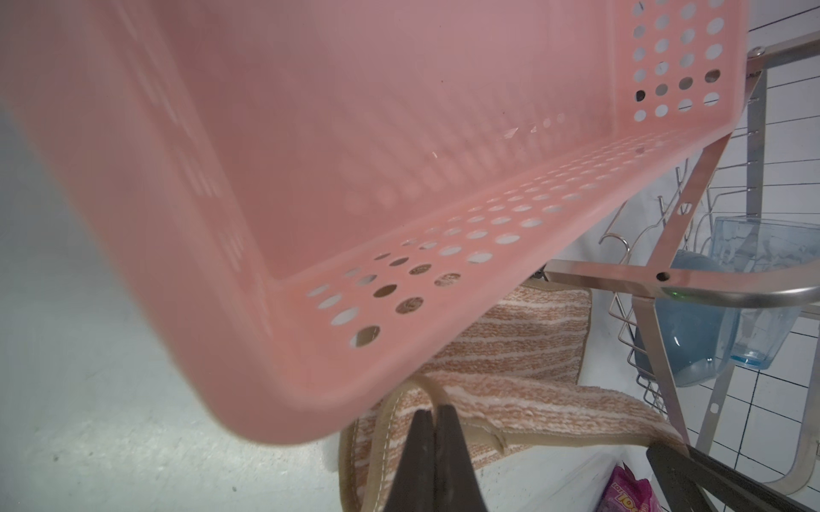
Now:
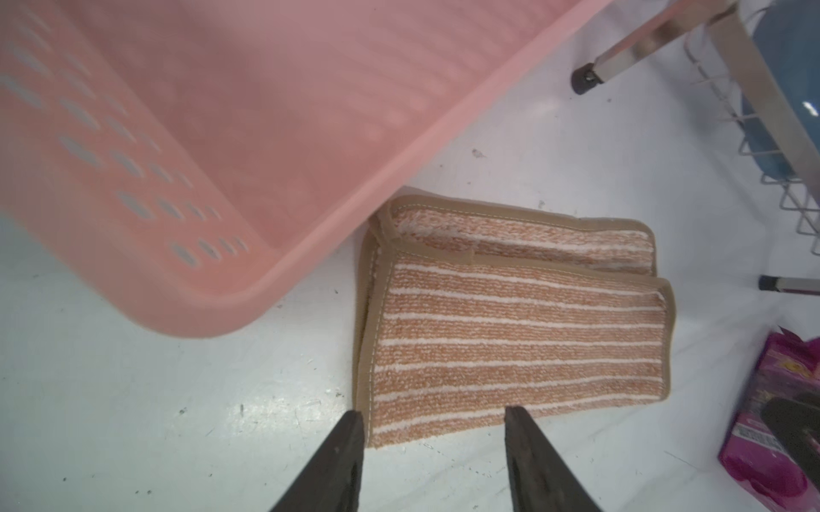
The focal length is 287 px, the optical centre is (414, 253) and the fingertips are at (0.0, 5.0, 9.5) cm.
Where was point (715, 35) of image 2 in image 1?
[635, 301]
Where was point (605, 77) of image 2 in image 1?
[551, 279]
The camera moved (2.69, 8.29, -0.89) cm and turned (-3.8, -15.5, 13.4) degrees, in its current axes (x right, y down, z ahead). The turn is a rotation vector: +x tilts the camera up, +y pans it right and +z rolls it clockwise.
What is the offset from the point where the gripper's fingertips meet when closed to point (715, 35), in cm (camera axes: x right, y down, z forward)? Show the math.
In image 1: (635, 301)
Lens distortion: small, but non-square pixels can throw off triangulation
Estimated depth ≈ 14.1 cm
Right of the camera ≈ 14.9 cm
Down from the camera ≈ -10.1 cm
Offset = (right, down, depth) - fingertips = (14.9, -10.1, 14.1) - (0.0, 5.0, 9.5) = (14.9, -15.1, 4.6) cm
Is that point where the fingertips would close? no
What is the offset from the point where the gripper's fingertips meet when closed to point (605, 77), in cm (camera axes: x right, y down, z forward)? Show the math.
In image 1: (551, 279)
Lens distortion: small, but non-square pixels can throw off triangulation
Estimated depth ≈ 18.6 cm
Right of the camera ≈ 12.4 cm
Down from the camera ≈ -10.8 cm
Offset = (right, down, depth) - fingertips = (12.4, -10.8, 18.6) - (0.0, 5.0, 9.5) = (12.4, -15.8, 9.1) cm
Is that point where the fingertips would close? no
